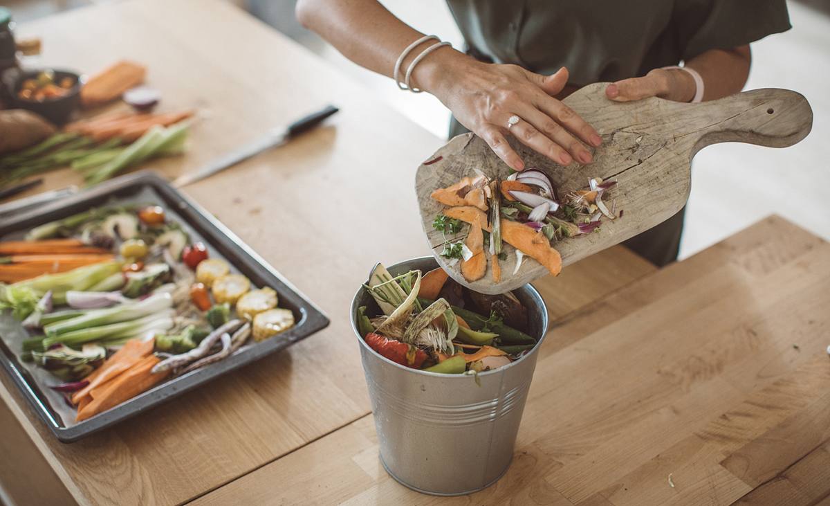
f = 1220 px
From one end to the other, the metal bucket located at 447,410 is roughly 0.2 metres.
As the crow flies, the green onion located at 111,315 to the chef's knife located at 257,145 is 0.4 metres.
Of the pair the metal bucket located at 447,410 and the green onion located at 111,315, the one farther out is the green onion.
